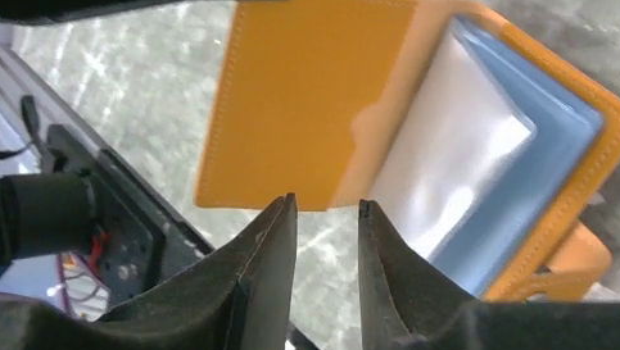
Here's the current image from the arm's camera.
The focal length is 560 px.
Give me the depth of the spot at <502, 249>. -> That's 16.8 cm.
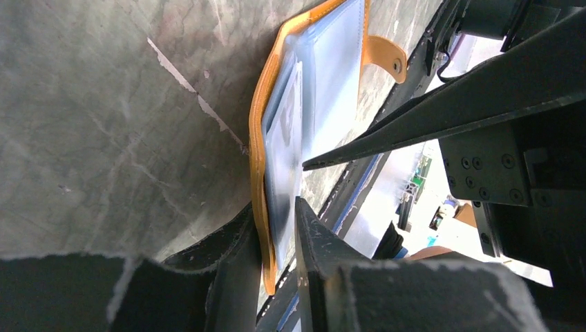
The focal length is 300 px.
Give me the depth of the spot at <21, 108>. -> That's 7.1 cm.
